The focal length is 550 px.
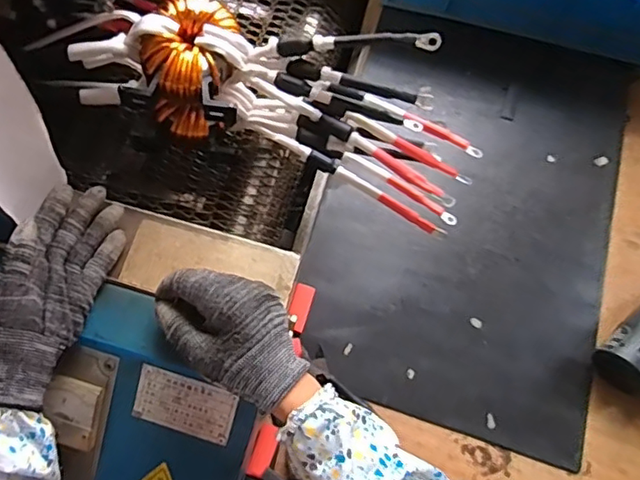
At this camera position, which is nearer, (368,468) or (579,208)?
(368,468)

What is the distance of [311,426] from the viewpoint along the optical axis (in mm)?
388

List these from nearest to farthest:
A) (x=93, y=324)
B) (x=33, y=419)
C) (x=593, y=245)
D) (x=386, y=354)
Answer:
(x=33, y=419) → (x=93, y=324) → (x=386, y=354) → (x=593, y=245)

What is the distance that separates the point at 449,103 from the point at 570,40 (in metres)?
0.179

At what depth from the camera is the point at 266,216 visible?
53.9 cm

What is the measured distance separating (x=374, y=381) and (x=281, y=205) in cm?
25.5

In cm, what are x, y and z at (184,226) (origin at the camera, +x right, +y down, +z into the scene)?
(-12.1, -1.2, 47.6)

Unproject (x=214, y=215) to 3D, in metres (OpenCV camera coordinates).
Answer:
(-0.102, -0.022, 0.518)

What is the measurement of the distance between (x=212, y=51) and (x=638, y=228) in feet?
1.990

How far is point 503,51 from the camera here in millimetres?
850

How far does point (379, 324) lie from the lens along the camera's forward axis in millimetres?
703

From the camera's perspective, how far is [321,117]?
49.6 centimetres

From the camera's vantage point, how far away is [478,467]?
0.657 metres

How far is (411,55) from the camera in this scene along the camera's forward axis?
0.849m

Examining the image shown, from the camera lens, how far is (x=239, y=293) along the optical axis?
39.5cm

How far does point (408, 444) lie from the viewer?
0.659 meters

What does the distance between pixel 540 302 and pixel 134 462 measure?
0.525 meters

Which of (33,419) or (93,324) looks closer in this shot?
(33,419)

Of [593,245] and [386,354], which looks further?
[593,245]

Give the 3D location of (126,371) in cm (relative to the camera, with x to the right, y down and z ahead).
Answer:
(-16.1, 10.9, 43.4)

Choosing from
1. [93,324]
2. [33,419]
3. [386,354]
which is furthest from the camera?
[386,354]

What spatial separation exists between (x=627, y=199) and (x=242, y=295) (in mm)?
616

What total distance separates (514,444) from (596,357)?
14.4 centimetres
